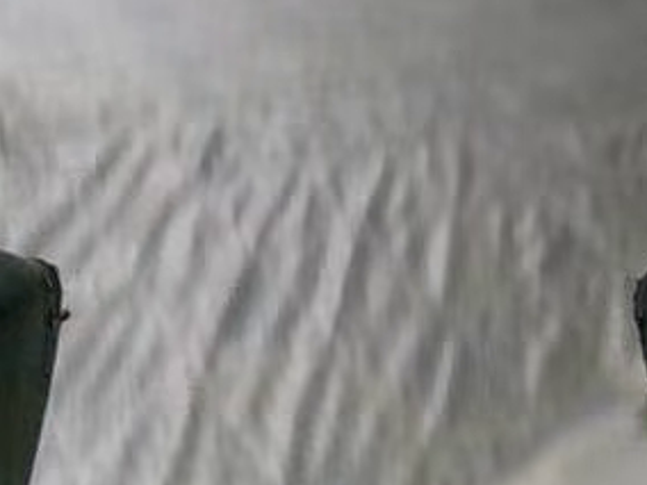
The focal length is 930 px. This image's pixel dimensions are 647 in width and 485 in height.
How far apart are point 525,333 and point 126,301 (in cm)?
27.2

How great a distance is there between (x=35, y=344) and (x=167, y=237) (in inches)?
21.99

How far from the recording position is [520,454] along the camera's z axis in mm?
560

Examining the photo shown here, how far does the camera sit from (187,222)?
667mm

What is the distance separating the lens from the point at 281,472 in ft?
1.675

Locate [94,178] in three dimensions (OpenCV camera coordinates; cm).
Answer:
(-17.2, -4.8, 68.5)

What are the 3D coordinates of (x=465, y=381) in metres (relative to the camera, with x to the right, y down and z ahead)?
(0.090, 0.088, 0.598)

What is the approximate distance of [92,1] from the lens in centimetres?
90.8

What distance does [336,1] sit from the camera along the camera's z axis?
1014 millimetres

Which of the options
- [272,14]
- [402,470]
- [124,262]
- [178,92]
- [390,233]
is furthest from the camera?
[272,14]

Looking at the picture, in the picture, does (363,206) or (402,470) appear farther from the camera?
(363,206)

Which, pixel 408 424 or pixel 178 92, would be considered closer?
pixel 408 424

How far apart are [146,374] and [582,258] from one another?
0.362 metres

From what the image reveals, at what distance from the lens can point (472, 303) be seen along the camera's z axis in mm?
659

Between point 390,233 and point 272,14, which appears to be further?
point 272,14

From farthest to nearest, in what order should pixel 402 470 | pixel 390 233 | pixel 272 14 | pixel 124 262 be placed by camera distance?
pixel 272 14 → pixel 390 233 → pixel 124 262 → pixel 402 470

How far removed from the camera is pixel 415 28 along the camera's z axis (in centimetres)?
99.4

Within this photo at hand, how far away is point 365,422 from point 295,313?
0.096 m

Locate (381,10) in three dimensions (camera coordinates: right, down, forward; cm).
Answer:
(6.2, -25.5, 101.5)

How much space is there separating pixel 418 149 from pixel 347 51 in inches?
6.82

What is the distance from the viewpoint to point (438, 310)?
0.647 meters

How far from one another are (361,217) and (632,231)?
9.21 inches

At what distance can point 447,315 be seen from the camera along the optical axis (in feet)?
2.114
